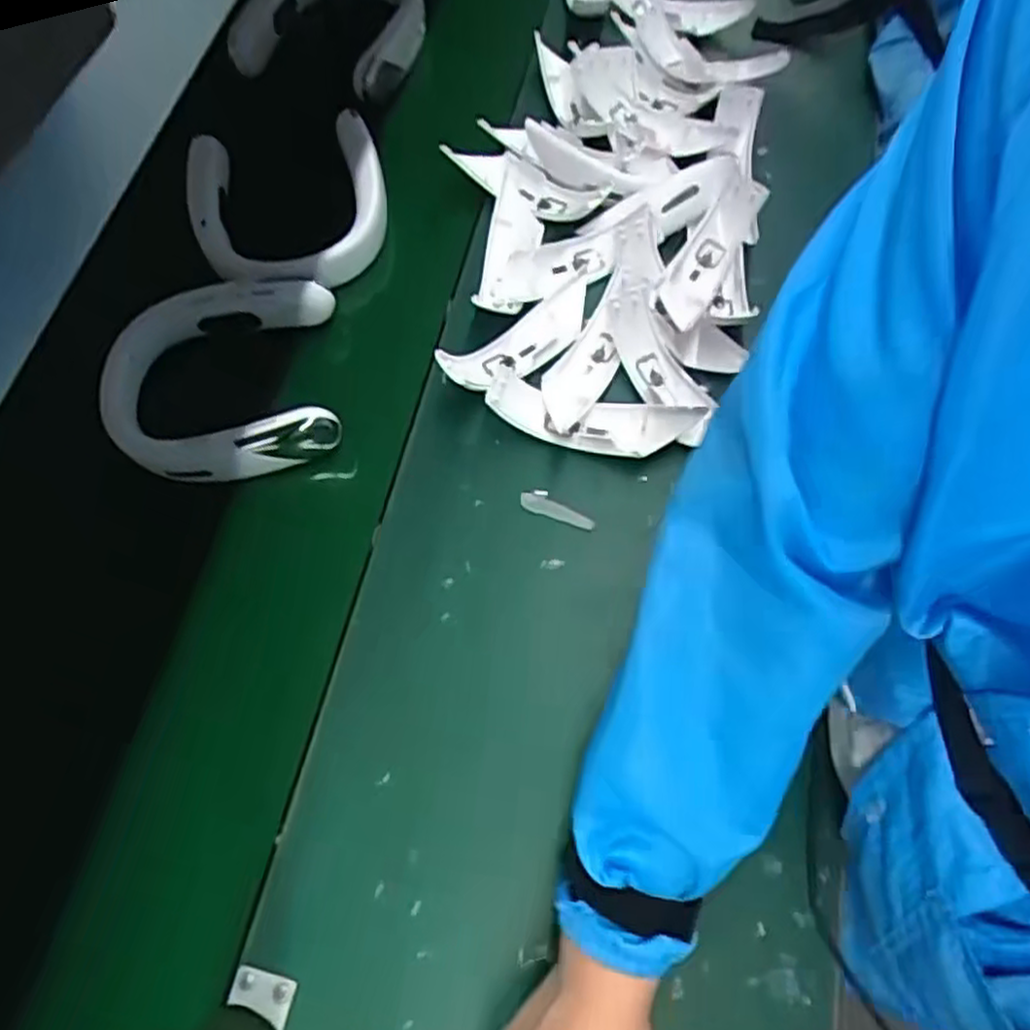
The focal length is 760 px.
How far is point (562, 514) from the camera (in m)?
0.633
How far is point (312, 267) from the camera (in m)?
0.711
